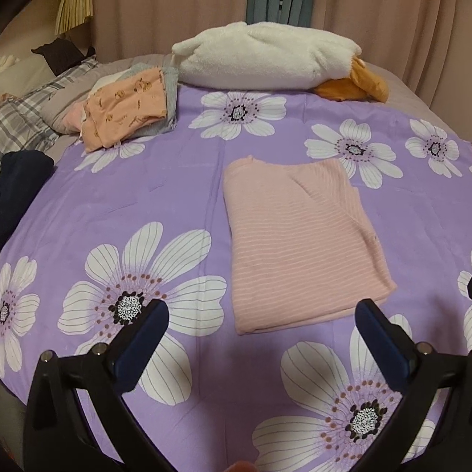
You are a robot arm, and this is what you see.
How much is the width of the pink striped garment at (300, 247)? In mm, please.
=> around 187 mm
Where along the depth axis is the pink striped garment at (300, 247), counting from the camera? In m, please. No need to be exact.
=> around 0.28 m
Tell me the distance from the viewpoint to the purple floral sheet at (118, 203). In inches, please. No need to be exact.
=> around 13 in
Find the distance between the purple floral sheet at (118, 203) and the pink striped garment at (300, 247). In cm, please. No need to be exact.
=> around 31 cm
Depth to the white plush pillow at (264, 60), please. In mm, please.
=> around 403 mm
